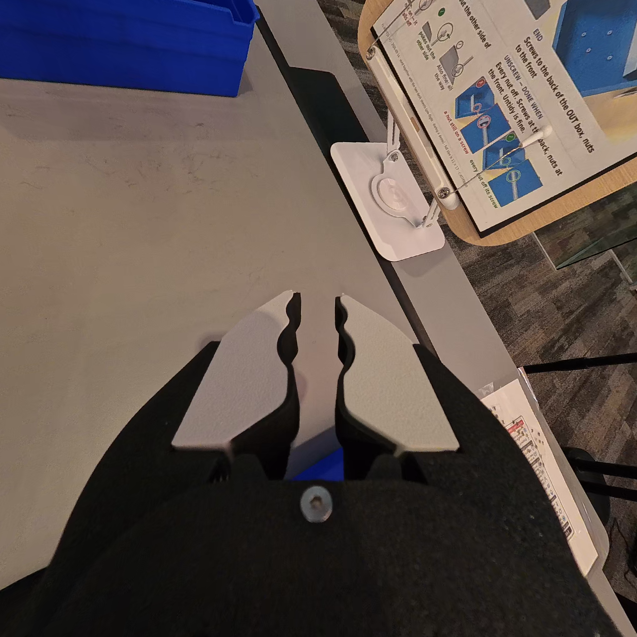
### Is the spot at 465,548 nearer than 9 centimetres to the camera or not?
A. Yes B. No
A

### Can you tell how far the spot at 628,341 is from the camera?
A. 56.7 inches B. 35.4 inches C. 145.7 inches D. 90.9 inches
D

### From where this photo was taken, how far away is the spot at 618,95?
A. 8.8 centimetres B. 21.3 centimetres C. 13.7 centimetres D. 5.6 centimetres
B

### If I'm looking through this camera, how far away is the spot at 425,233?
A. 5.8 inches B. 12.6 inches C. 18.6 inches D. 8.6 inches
C

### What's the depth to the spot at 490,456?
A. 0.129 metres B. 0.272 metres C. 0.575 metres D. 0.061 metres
D

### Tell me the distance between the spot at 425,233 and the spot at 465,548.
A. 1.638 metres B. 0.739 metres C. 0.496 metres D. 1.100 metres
C

